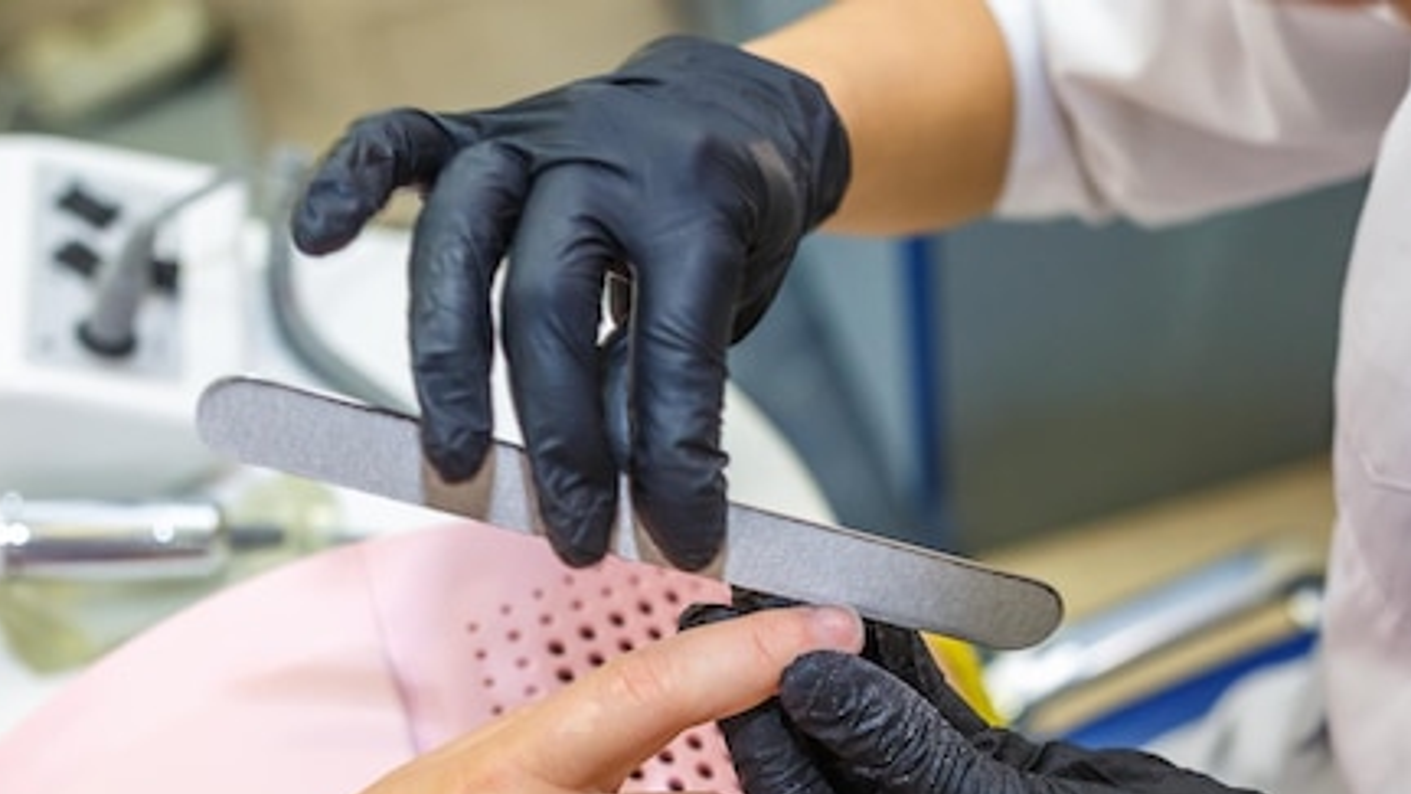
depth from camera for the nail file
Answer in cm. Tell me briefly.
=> 55.8 cm from the camera.
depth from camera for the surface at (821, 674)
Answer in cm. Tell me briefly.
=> Looks like 51.7 cm.
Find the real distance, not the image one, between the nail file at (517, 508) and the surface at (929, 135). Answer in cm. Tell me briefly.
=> Around 20.3 cm, point to point.
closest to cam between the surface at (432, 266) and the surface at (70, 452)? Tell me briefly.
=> It's the surface at (432, 266).
